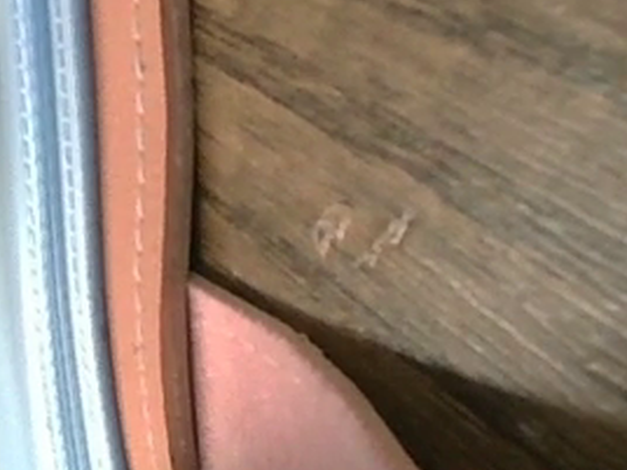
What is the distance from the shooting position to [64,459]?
90 millimetres

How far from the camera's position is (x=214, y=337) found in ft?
0.254

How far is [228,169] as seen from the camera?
0.073m

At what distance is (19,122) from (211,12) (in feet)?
0.069

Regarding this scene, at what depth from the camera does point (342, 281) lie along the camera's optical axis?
68mm

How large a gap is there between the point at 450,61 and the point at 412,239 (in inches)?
0.48

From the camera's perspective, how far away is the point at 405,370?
0.066 meters

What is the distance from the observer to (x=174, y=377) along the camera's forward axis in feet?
0.263

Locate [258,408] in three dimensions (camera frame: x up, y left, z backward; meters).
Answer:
(-0.014, 0.005, -0.075)

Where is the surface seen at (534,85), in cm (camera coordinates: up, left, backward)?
(0.8, -1.2, -5.2)

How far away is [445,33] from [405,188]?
0.010 metres

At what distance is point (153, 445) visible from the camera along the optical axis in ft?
0.273

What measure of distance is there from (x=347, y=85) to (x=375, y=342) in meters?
0.018

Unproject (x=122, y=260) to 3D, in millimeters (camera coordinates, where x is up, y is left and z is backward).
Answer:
(-2, 17, -78)

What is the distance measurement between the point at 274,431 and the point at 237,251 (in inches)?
0.59

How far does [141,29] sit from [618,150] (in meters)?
0.036

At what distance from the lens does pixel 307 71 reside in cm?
6.4

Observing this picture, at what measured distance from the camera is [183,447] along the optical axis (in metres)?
0.083
